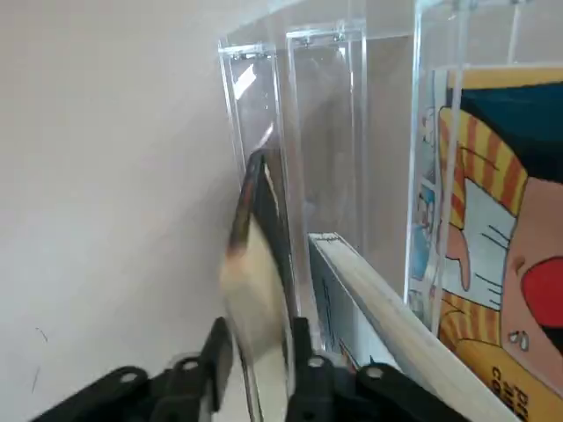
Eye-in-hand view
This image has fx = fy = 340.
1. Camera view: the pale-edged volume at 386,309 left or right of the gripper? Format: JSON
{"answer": "right"}
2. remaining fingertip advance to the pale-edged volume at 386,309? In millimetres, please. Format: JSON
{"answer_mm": 13}
